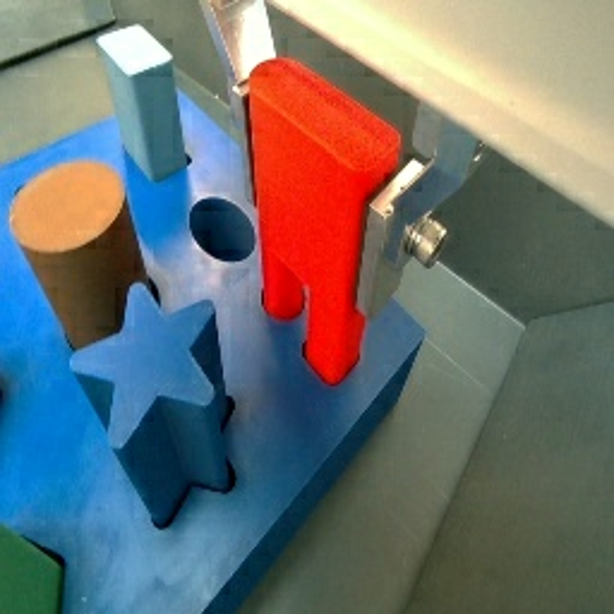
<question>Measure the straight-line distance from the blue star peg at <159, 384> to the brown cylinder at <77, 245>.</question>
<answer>About 0.056 meters, straight-line.</answer>
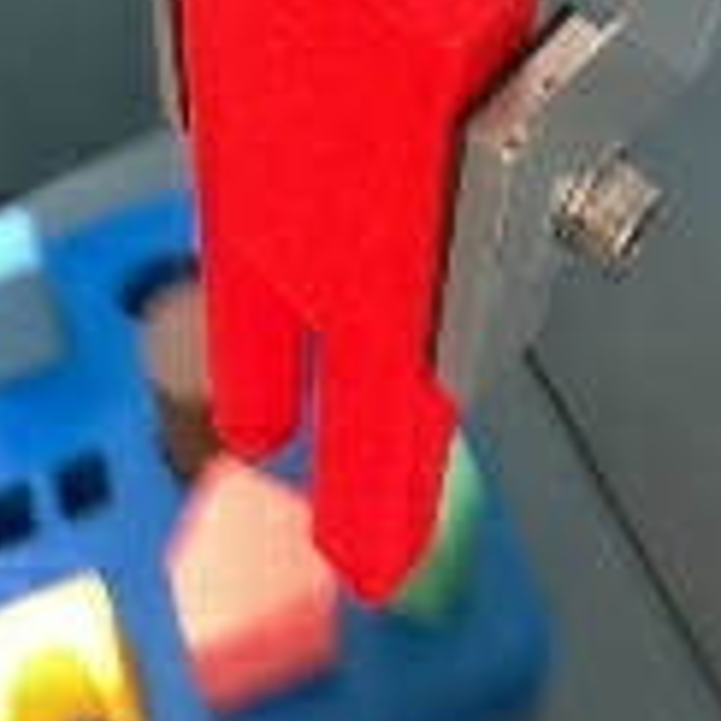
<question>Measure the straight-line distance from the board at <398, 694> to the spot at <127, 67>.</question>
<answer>About 0.316 meters, straight-line.</answer>
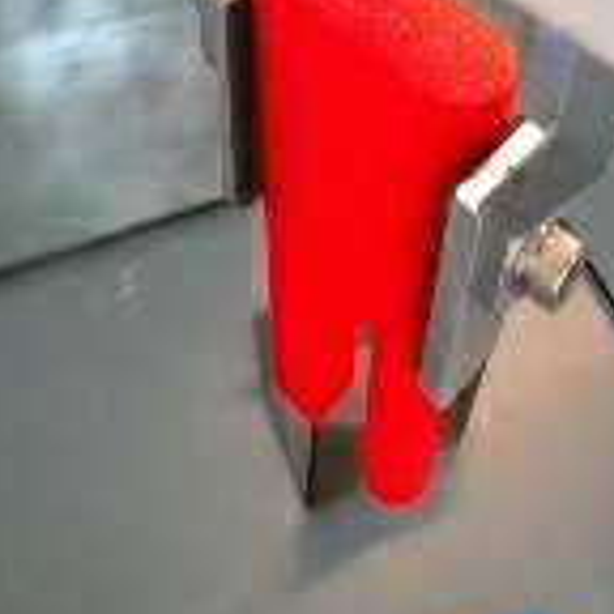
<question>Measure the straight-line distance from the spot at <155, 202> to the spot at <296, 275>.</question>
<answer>About 0.410 meters, straight-line.</answer>
